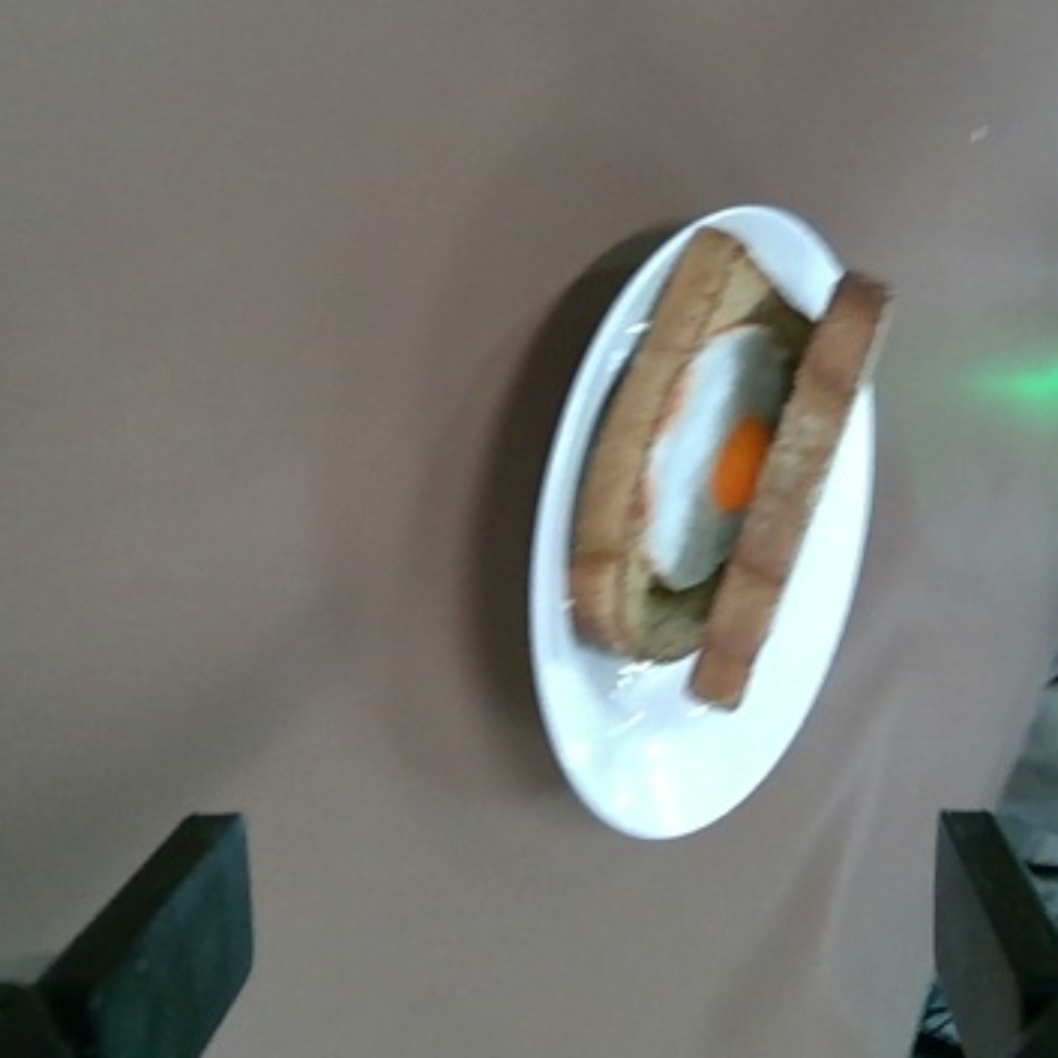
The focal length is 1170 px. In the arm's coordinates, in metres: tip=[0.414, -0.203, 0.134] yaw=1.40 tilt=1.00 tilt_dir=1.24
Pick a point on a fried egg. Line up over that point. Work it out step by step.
Fried egg: pixel (687, 451)
Going straight down, the gripper lands at: (49, 624)
Gap right in the picture ≈ 0.184 m
Gap up in the picture ≈ -0.002 m
Picture right, in the arm's axes = (cos(yaw), sin(yaw)) = (cos(1.40), sin(1.40)) = (0.170, 0.985)
Picture up, in the arm's axes = (-sin(yaw), cos(yaw)) = (-0.985, 0.170)
Move = gap right × picture right + gap up × picture up = 0.184 × (0.170, 0.985) + (-0.002) × (-0.985, 0.170) = (0.033, 0.181) m
Goal = tip + move = (0.414, -0.203) + (0.033, 0.181) = (0.447, -0.022) m
Length of the move = √(0.033² + 0.181²) = 0.184 m
Lined up already (within 0.02 m)? 0.184 ≥ 0.02, so no
